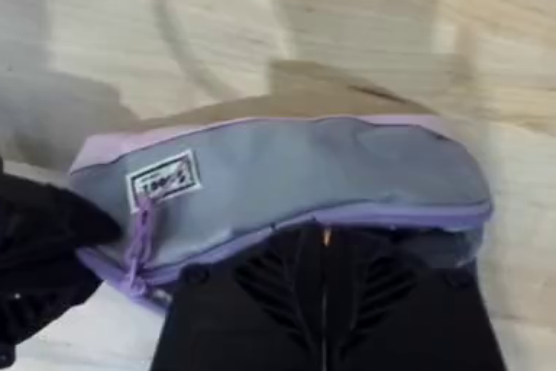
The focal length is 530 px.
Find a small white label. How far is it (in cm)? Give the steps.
Position in the image: (165, 180)
Edge pixels: (128, 192), (195, 169)
Span in pixels = √((195 − 128)² + (192 − 169)²) = 71 px
True span ≈ 3.6 cm
Depth = focal length × true span ÷ span in pixels = 530 × 3.6 ÷ 71 = 26.9 cm
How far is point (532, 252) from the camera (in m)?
0.344
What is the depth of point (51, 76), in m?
0.287
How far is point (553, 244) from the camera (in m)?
0.341
